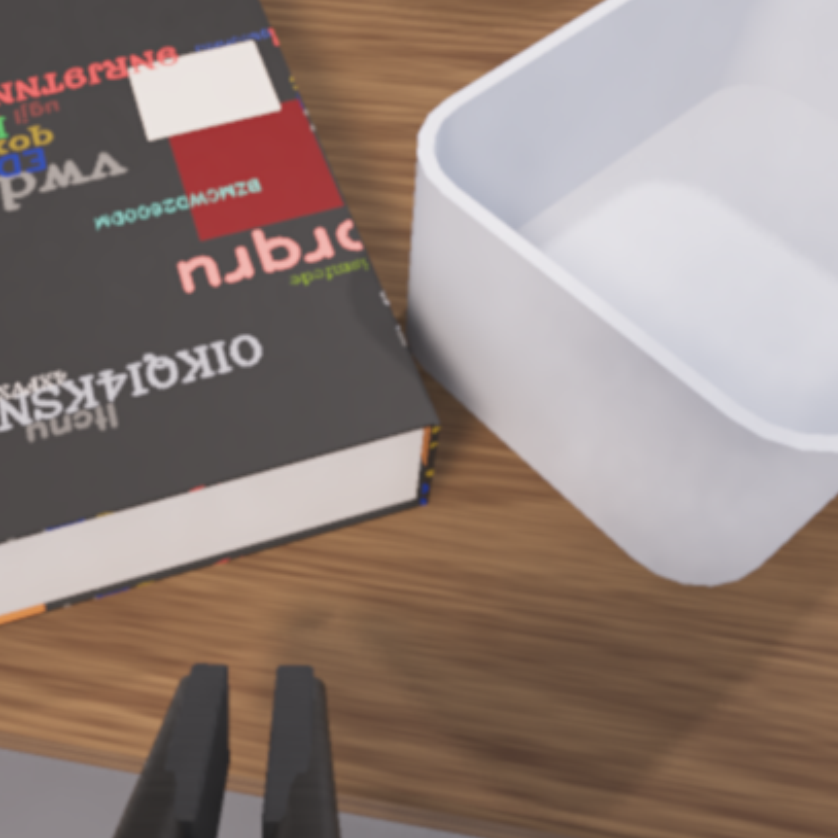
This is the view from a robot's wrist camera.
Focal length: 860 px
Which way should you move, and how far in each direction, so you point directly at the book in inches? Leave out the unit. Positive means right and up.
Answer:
(-2.0, +2.5)
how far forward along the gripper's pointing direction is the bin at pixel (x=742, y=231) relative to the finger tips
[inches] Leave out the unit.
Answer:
4.1
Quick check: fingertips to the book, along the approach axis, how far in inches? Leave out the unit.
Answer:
2.3
